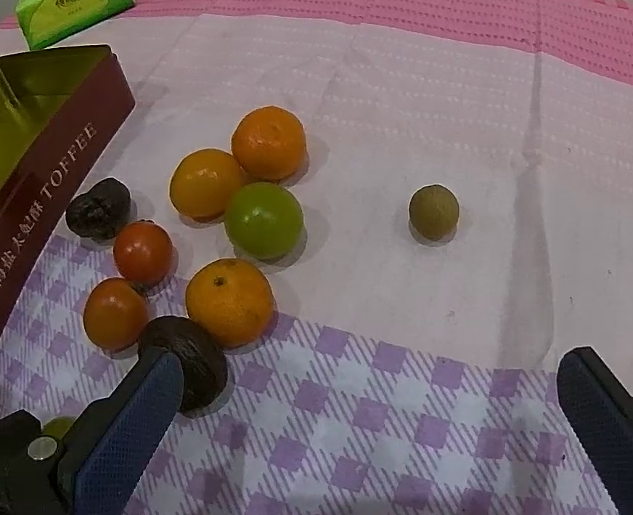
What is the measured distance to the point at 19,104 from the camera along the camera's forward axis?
329 millimetres

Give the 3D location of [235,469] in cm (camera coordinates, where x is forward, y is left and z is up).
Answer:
(16.6, 3.5, -8.6)

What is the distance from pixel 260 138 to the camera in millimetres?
221

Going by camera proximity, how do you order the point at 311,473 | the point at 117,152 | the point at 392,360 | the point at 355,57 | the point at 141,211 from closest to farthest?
the point at 311,473, the point at 392,360, the point at 141,211, the point at 117,152, the point at 355,57

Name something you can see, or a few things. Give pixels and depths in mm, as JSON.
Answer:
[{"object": "dark passion fruit", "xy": [192, 367], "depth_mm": 165}]

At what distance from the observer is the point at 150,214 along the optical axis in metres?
0.241

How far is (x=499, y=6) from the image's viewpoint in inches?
12.75

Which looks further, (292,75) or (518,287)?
(292,75)

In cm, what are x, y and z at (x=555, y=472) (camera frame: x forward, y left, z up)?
(14.5, -9.1, -8.8)

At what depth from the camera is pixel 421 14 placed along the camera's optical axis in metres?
0.325

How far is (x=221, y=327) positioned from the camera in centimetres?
17.7

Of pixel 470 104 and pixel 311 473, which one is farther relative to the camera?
pixel 470 104

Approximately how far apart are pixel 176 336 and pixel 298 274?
0.067 meters

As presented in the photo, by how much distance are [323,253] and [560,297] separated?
0.115 meters

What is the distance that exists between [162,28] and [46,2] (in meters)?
0.151

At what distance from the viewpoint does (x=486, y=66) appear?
0.280m

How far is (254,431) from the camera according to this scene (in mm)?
175

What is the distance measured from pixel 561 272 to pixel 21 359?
28.1 centimetres
